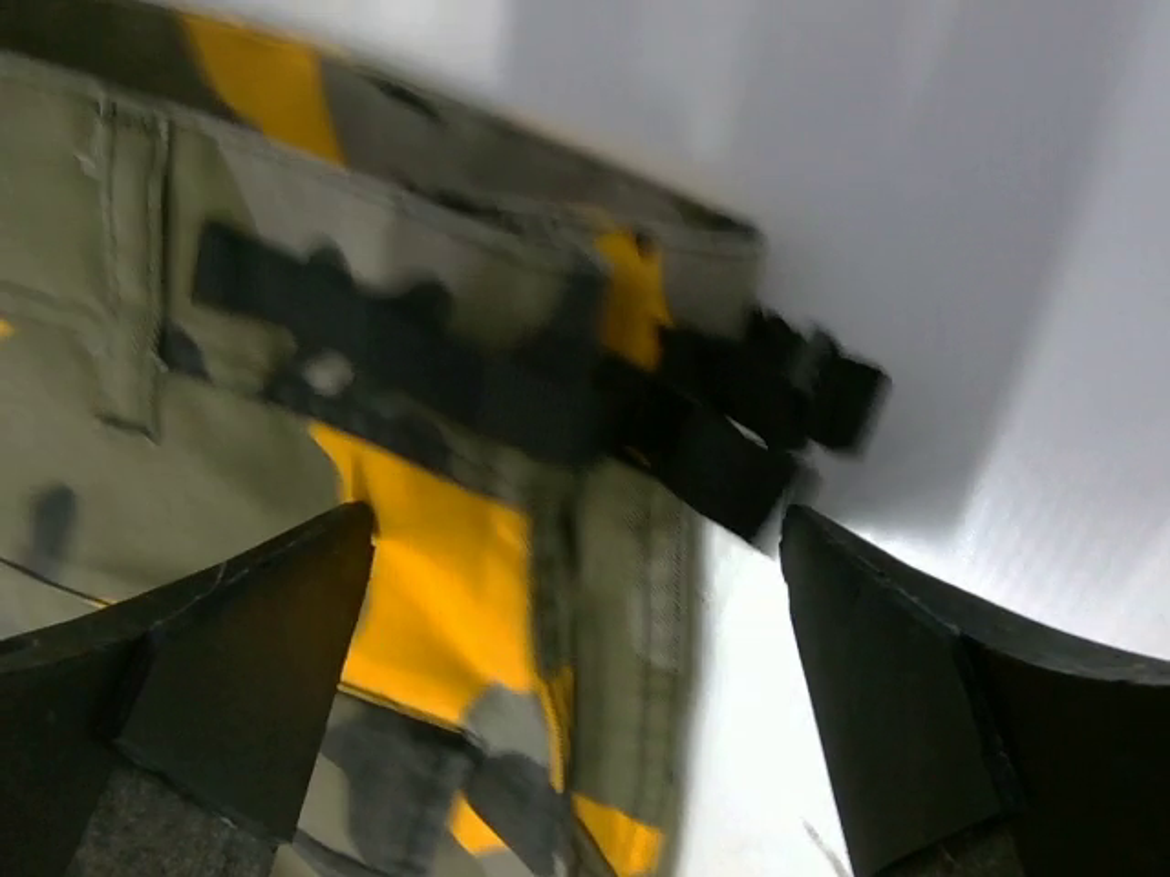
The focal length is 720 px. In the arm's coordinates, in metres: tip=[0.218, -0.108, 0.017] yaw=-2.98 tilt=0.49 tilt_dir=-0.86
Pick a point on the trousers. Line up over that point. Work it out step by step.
Trousers: at (439, 549)
Spot straight below the gripper: (574, 523)
Offset right in the picture ≈ -0.022 m
Offset up in the picture ≈ 0.001 m
Picture right, in the arm's axes = (cos(yaw), sin(yaw)) = (cos(-2.98), sin(-2.98)) = (-0.987, -0.161)
Picture up, in the arm's axes = (-sin(yaw), cos(yaw)) = (0.161, -0.987)
Move = offset right × picture right + offset up × picture up = -0.022 × (-0.987, -0.161) + 0.001 × (0.161, -0.987) = (0.022, 0.003) m
New position = tip + move = (0.218, -0.108) + (0.022, 0.003) = (0.240, -0.105) m
Length of the move = √(0.022² + 0.003²) = 0.022 m
Lined up before moving (within 0.02 m)? 0.022 ≥ 0.02, so no
